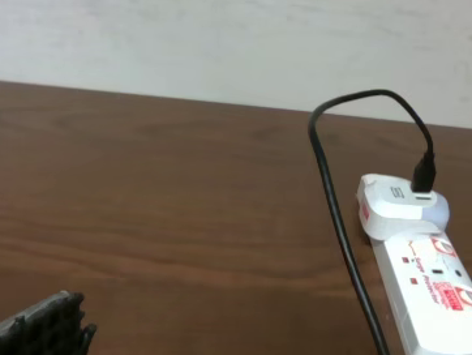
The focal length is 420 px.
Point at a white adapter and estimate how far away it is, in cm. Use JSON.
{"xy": [441, 316], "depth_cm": 27.5}
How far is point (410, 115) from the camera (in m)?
0.615
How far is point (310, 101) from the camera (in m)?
0.609
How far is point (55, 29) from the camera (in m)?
0.544
